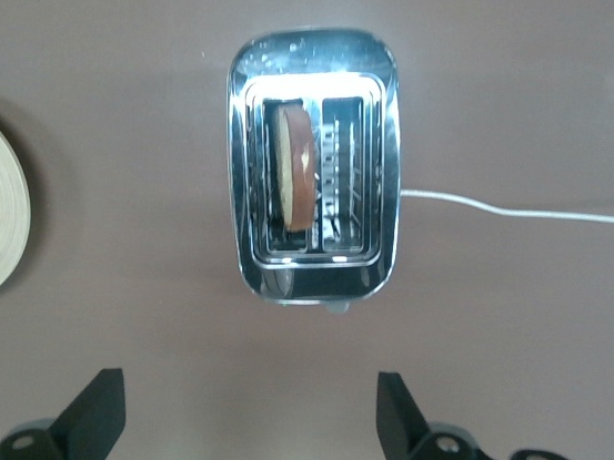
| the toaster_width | 15.5 centimetres |
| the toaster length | 24.8 centimetres |
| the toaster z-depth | 40.6 centimetres |
